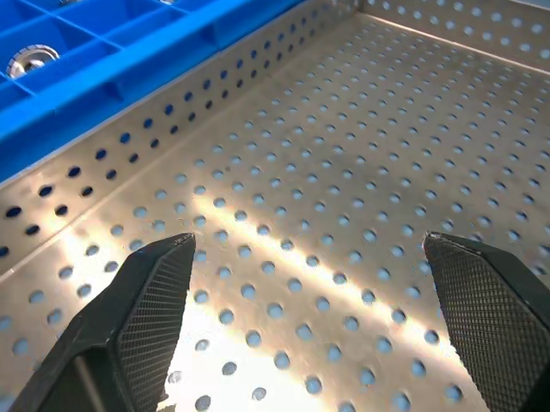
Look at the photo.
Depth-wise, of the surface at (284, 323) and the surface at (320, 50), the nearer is the surface at (284, 323).
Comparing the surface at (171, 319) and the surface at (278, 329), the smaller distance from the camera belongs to the surface at (171, 319).
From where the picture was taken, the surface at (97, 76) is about 18.6 cm away.
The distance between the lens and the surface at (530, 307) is 6.2 cm.
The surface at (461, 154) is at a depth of 24.5 cm.
